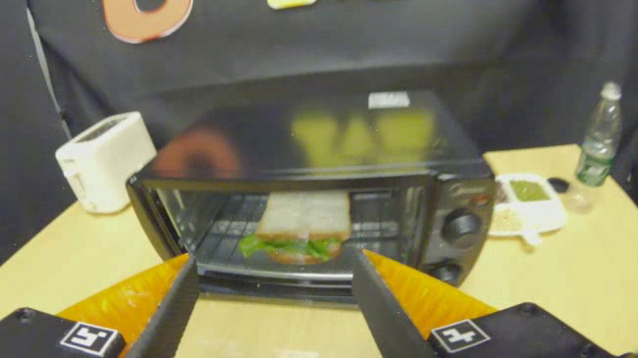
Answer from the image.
(1) In the actual world, the point at (474, 126) is how far from the point at (460, 73) (millimeters)? Format: JSON
Solution: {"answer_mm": 144}
(2) The point at (460, 73) vs the point at (87, 188): is the first one farther from the camera? Format: JSON
Solution: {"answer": true}
(3) Find the depth of the point at (343, 215). Give it in millimeters. Format: JSON
Solution: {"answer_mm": 399}
(4) Depth estimate for the point at (314, 146), please. Give it in millimeters. Format: JSON
Solution: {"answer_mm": 295}
(5) how far the point at (87, 188) from the point at (314, 146)
Give it in millimeters. Format: JSON
Solution: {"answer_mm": 470}
